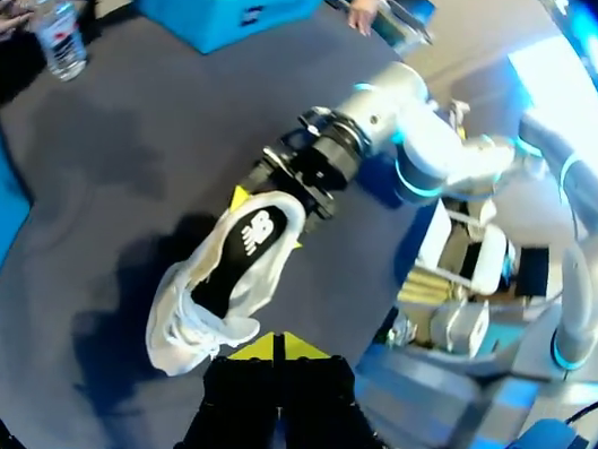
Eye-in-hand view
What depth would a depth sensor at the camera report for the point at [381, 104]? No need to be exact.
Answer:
about 30cm
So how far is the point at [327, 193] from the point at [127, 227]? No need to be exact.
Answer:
about 29cm
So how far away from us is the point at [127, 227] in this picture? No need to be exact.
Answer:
about 27cm
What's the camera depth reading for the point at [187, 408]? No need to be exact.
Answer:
about 27cm
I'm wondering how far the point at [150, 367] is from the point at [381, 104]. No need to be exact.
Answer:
about 52cm
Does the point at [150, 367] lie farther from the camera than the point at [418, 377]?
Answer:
no
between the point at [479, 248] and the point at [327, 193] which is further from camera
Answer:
the point at [479, 248]
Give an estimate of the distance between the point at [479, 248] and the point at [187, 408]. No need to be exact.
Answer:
about 280cm
